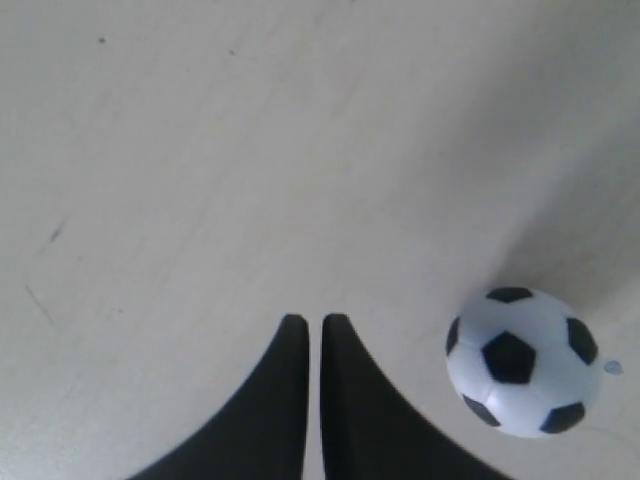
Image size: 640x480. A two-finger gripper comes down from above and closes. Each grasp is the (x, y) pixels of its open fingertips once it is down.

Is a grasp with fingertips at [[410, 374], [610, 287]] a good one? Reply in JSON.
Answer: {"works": true}

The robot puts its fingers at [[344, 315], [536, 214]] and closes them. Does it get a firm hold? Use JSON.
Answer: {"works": false, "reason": "slips"}

